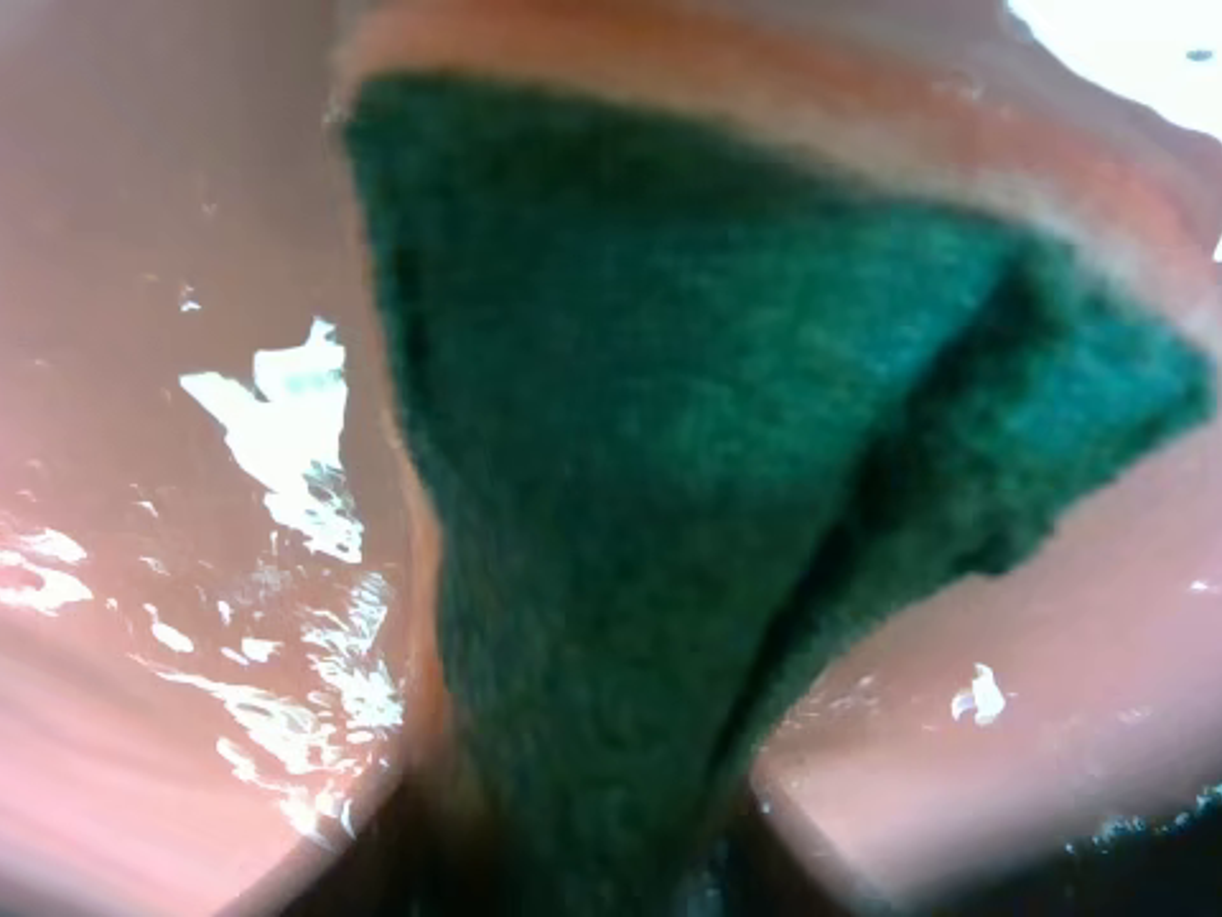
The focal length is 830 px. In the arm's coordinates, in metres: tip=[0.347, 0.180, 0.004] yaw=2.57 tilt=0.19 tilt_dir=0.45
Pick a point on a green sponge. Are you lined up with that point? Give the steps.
Green sponge: pixel (777, 383)
Where the gripper would land: (562, 735)
Gap right in the picture ≈ 0.016 m
Gap up in the picture ≈ 0.052 m
Picture right, in the arm's axes = (cos(yaw), sin(yaw)) = (cos(2.57), sin(2.57)) = (-0.841, 0.541)
Picture up, in the arm's axes = (-sin(yaw), cos(yaw)) = (-0.541, -0.841)
Move = gap right · picture right + gap up · picture up = 0.016 · (-0.841, 0.541) + 0.052 · (-0.541, -0.841) = (-0.042, -0.035) m
Goal = tip + move = (0.347, 0.180) + (-0.042, -0.035) = (0.305, 0.145) m
Length of the move = √((-0.042)² + (-0.035)²) = 0.055 m
Lined up (within 0.02 m)? 0.055 ≥ 0.02, so no
